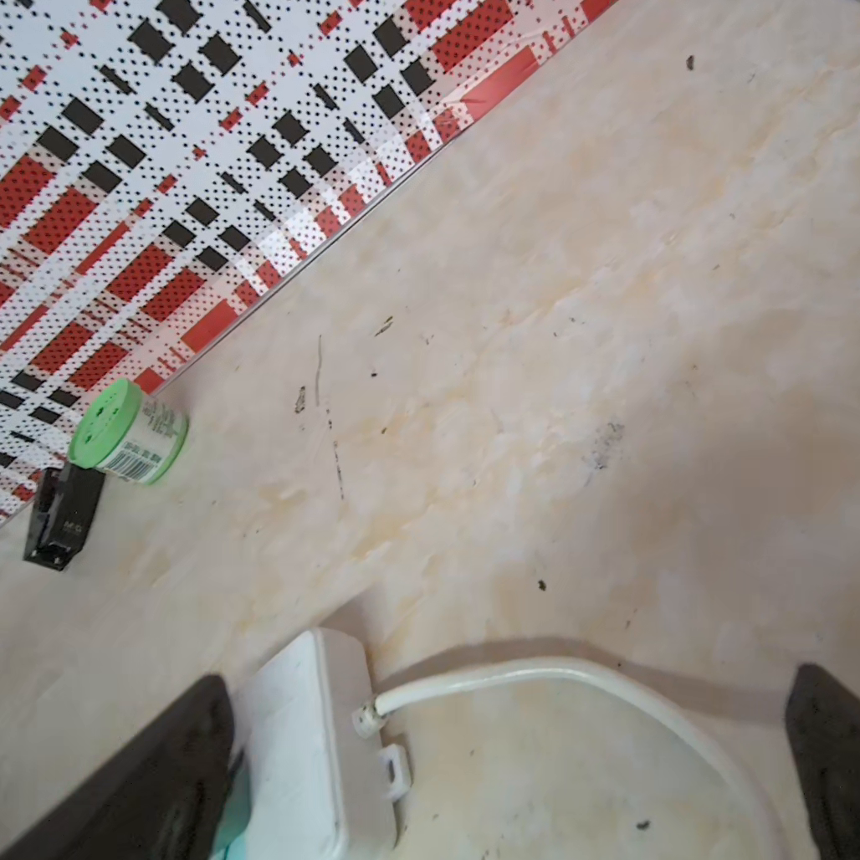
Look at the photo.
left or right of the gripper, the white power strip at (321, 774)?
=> Left
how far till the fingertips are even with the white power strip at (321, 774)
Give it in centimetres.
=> Approximately 5.5 cm
